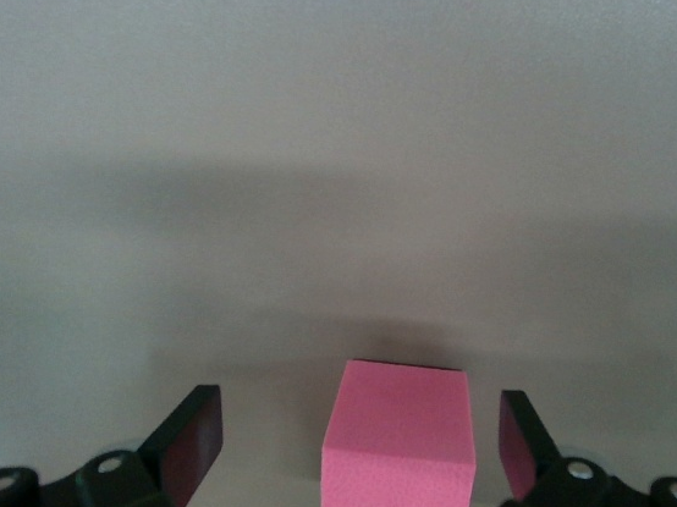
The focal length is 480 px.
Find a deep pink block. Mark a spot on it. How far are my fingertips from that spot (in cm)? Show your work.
Where the fingertips would meet: at (361, 412), depth ≈ 16.4 cm
Deep pink block: at (400, 441), depth ≈ 18.8 cm
Ahead = object depth - fingertip depth = 18.8 - 16.4 = 2.4 cm
Right of the fingertips ≈ 1.4 cm
Down from the fingertips ≈ 2.1 cm
Distance = sqrt(ahead^2 + right^2 + down^2) = sqrt(2.4^2 + 1.4^2 + 2.1^2) = 3.5 cm
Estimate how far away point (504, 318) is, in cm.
22.9
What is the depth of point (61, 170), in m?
0.23
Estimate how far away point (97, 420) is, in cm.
26.7
